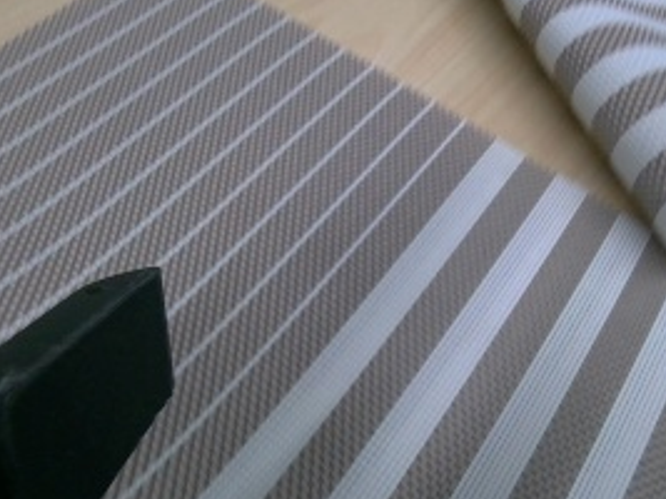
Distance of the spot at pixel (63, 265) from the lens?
Roughly 15.9 cm
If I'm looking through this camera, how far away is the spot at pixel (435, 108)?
Roughly 18.5 cm
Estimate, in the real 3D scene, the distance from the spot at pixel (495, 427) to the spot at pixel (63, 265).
Roughly 12.6 cm
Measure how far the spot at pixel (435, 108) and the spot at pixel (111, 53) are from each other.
Roughly 11.6 cm
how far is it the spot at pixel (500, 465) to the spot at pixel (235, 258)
Roughly 9.1 cm
